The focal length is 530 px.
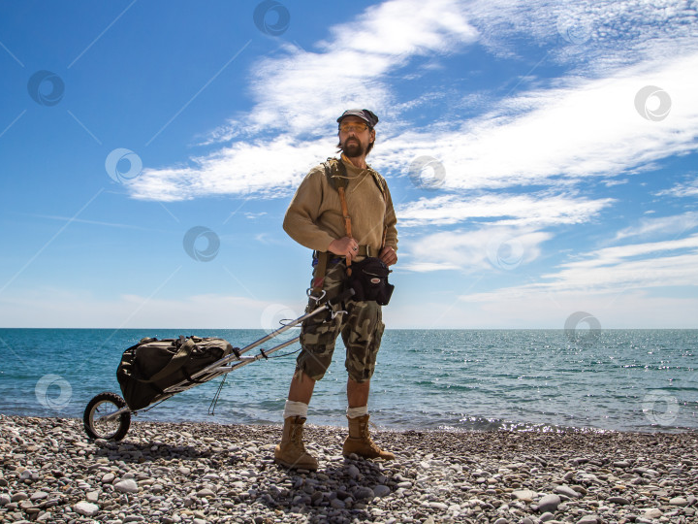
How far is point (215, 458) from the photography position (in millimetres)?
4858

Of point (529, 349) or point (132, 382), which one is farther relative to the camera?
point (529, 349)

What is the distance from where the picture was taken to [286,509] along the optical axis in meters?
3.66

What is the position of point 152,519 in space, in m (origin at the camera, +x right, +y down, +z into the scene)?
(-1.28, 1.68, 3.41)

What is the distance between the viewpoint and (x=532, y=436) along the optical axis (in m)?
8.07

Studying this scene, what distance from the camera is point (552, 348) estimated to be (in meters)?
66.5

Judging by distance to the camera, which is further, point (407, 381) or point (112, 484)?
point (407, 381)

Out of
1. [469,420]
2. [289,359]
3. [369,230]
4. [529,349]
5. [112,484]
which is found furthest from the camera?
[529,349]

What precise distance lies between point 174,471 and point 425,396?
12.3 m

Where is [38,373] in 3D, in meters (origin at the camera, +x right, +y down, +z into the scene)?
(-15.22, 5.44, 25.49)

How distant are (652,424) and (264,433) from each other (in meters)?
8.12

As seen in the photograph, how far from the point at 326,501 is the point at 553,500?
162cm

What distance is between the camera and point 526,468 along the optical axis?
4.88m

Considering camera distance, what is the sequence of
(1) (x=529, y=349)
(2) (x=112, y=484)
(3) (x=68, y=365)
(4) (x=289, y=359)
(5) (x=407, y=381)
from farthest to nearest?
(1) (x=529, y=349)
(4) (x=289, y=359)
(3) (x=68, y=365)
(5) (x=407, y=381)
(2) (x=112, y=484)

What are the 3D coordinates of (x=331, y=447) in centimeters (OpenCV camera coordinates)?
(-19, 192, 547)

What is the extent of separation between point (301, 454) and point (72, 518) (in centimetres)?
177

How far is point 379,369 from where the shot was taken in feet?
97.0

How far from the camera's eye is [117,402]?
5347 mm

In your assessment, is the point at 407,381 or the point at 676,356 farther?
the point at 676,356

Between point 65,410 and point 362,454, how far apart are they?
29.7 ft

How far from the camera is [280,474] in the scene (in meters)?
4.33

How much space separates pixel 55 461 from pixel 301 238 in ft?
9.27

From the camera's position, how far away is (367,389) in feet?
16.4
